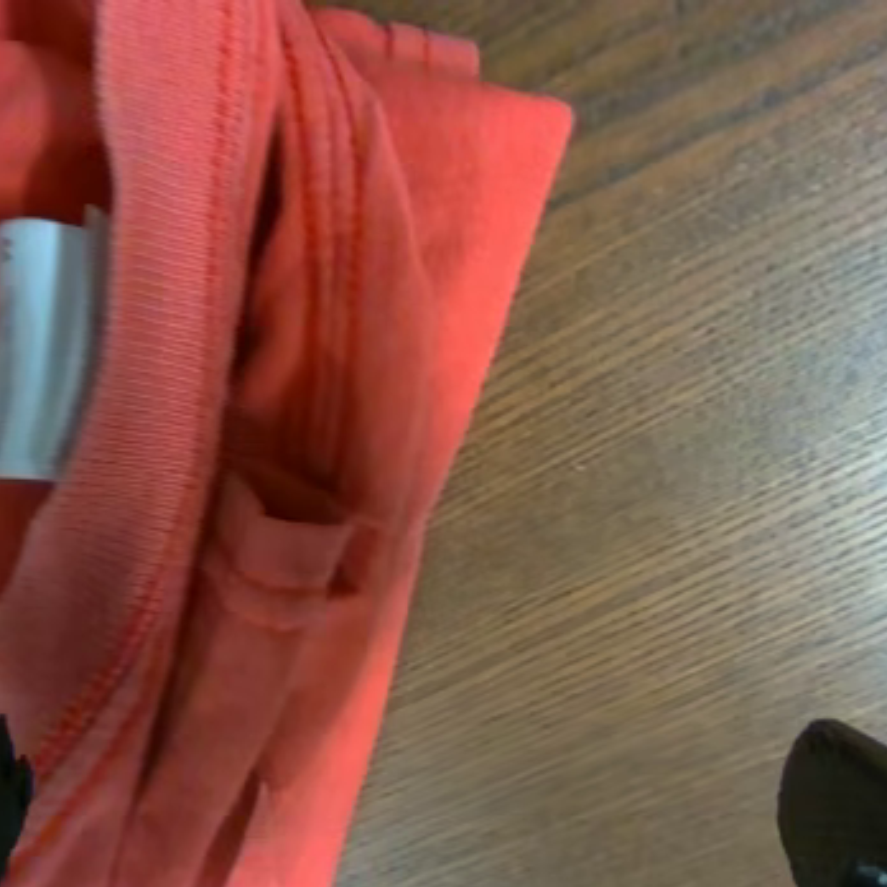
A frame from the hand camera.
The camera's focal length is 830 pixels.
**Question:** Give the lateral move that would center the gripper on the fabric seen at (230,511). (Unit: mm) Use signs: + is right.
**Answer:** -22

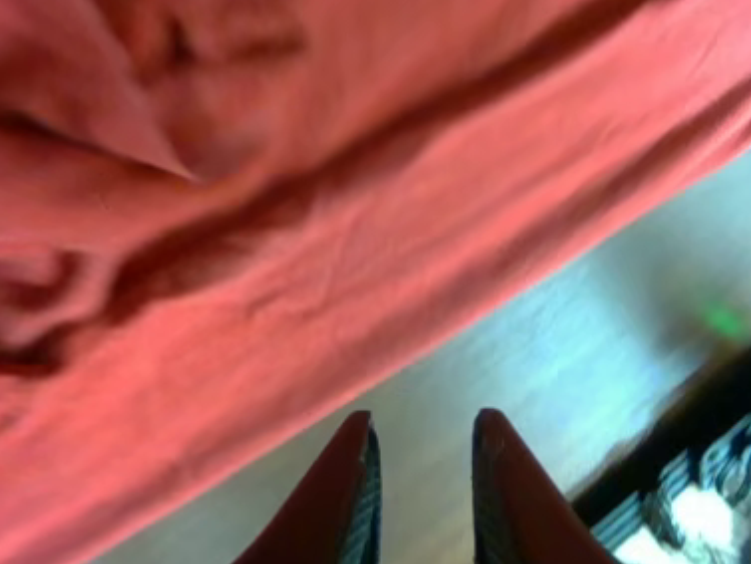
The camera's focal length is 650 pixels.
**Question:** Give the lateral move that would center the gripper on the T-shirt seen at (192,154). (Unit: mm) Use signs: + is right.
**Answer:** -68

